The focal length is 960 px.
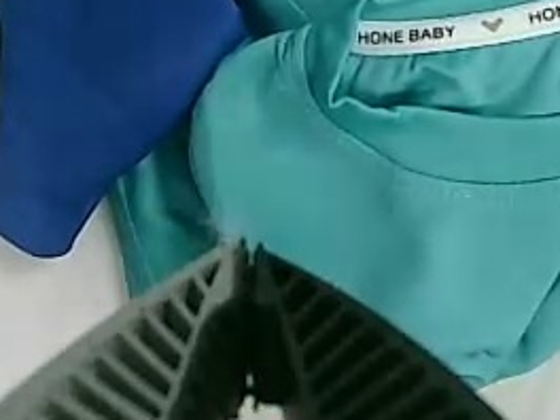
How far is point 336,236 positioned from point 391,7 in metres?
0.068

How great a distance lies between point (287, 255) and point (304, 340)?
0.174 meters

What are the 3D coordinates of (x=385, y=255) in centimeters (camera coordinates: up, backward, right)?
(-1.3, -27.4, 3.0)

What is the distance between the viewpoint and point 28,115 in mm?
306

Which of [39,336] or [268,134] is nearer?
[268,134]

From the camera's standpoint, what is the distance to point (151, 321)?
0.369 feet

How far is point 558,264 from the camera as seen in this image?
0.277m

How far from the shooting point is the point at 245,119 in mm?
287

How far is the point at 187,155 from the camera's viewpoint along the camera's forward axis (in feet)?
1.048

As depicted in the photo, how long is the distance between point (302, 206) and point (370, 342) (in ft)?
0.572

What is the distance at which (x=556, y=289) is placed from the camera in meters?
0.291

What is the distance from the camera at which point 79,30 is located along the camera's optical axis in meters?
0.300

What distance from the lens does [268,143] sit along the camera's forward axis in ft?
0.936

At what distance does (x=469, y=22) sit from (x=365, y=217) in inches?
2.47

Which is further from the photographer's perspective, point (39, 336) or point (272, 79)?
point (39, 336)

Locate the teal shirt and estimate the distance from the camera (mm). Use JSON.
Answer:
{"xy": [535, 141], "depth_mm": 262}

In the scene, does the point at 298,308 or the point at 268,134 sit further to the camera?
the point at 268,134

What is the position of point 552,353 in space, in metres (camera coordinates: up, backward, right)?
(-0.043, -0.297, 0.083)
